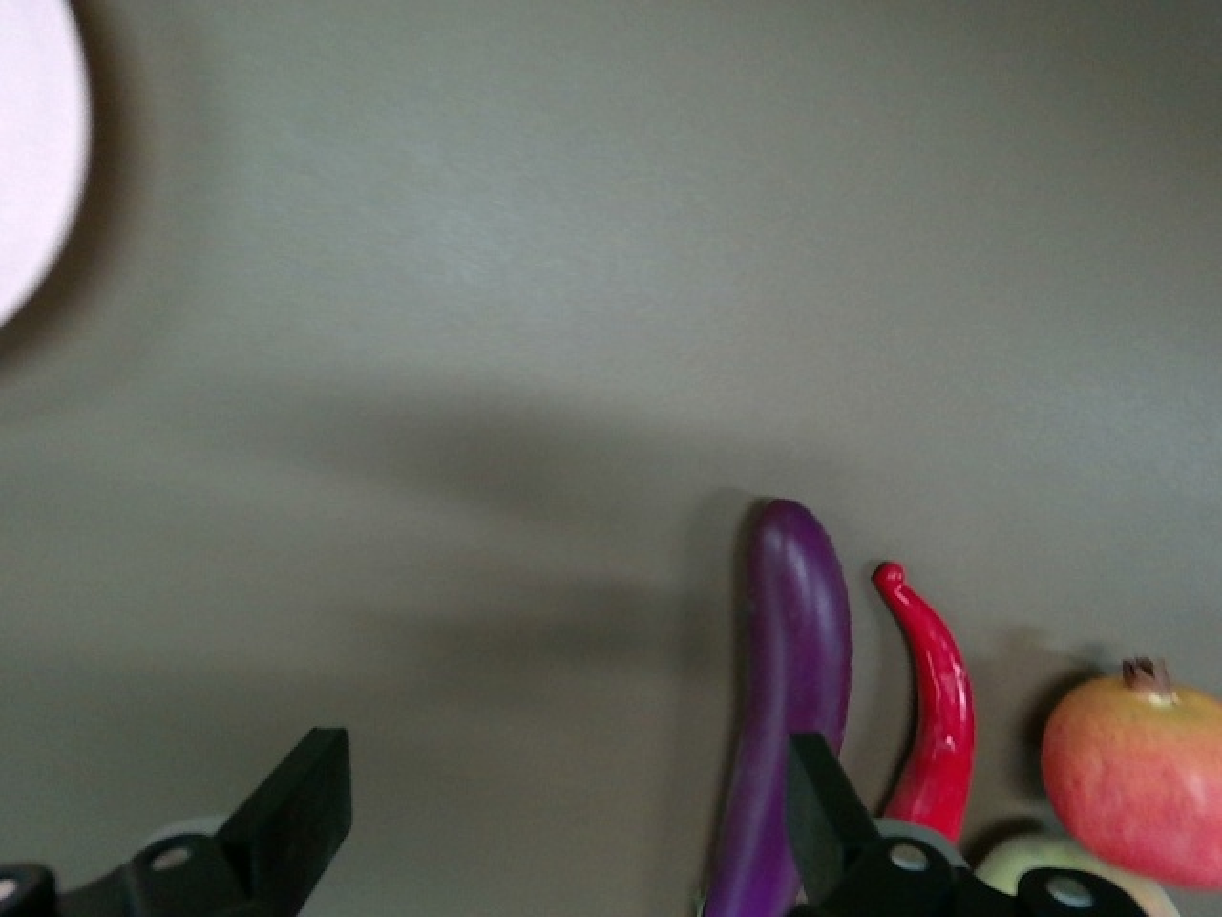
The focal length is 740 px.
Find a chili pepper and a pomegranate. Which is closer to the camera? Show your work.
Chili pepper: pixel (936, 778), depth ≈ 31.1 cm
Pomegranate: pixel (1131, 753), depth ≈ 28.2 cm
Comparison: 28.2 < 31.1
Closer: pomegranate
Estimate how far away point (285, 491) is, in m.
0.276
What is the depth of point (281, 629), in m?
0.285
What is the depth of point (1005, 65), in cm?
28.4
